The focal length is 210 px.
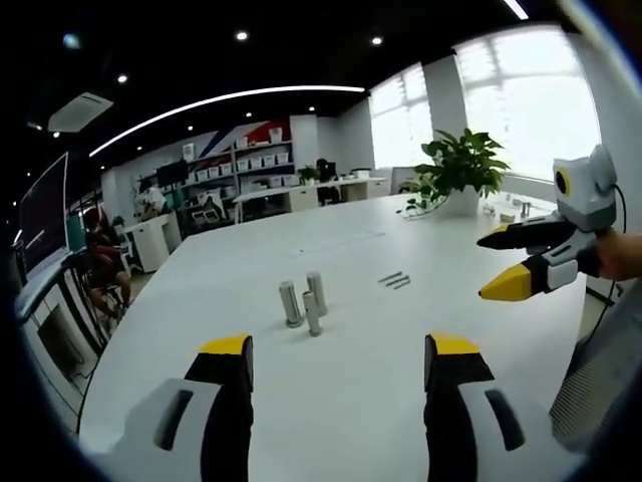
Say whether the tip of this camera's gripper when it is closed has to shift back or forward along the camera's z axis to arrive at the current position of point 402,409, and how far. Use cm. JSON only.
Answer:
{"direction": "forward", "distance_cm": 2.9}

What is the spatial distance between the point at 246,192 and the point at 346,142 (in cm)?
291.2

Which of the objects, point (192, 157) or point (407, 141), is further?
point (192, 157)

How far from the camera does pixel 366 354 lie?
0.220 m

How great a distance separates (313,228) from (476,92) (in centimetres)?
270.3

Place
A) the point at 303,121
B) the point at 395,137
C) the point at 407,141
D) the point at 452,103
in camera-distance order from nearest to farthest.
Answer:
the point at 452,103, the point at 407,141, the point at 395,137, the point at 303,121

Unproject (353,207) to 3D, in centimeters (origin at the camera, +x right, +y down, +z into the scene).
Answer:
(10.1, -19.0, 107.2)

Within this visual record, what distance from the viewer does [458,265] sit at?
385mm

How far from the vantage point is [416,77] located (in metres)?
2.453

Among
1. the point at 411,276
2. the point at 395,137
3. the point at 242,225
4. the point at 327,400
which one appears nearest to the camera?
the point at 327,400

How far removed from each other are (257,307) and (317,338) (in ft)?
0.427

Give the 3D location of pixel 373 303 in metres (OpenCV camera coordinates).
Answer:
(0.061, 0.090, 0.314)

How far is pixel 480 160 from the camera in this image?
2.000 feet

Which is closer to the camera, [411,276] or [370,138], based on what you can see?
[411,276]

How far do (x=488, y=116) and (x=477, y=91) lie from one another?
0.369 metres

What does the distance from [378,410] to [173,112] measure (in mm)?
4576

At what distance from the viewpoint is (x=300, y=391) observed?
178 millimetres

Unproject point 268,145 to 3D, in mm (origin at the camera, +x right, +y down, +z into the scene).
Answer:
(-1594, -2425, 4614)

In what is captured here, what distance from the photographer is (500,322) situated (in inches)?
8.41

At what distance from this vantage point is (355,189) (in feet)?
11.735

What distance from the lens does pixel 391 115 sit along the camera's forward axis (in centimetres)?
336.4

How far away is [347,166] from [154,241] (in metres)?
4.794

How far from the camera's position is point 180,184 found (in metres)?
4.021

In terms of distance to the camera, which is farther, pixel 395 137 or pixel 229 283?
pixel 395 137

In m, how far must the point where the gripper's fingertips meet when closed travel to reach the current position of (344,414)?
0.102

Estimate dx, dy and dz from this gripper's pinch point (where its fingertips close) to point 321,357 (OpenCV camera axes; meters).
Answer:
(-0.018, 0.073, 0.107)

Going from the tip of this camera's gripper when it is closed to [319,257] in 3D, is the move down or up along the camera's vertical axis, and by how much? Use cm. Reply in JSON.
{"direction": "up", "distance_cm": 2.8}
